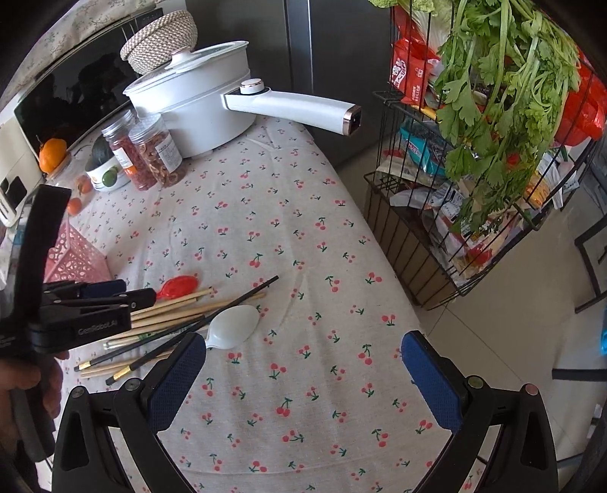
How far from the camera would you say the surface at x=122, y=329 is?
0.121 m
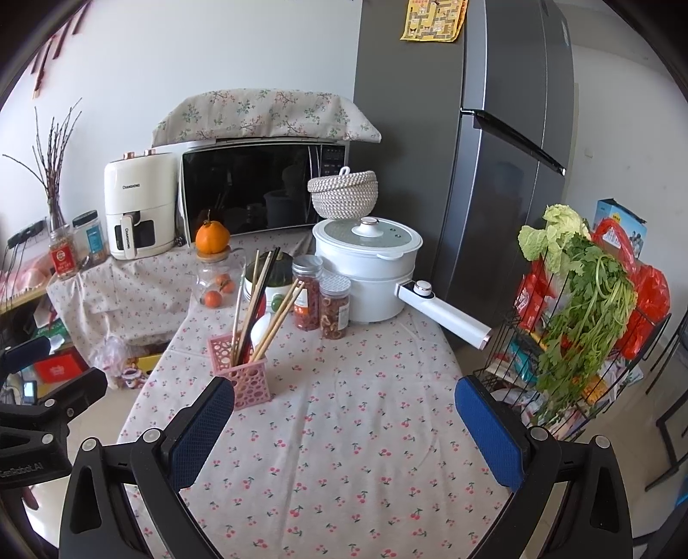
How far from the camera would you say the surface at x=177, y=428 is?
0.068 m
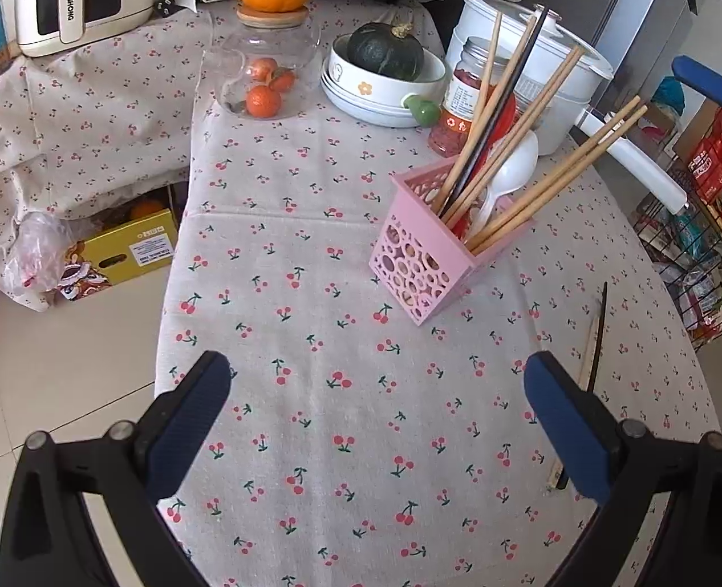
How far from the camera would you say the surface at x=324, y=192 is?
0.323 m
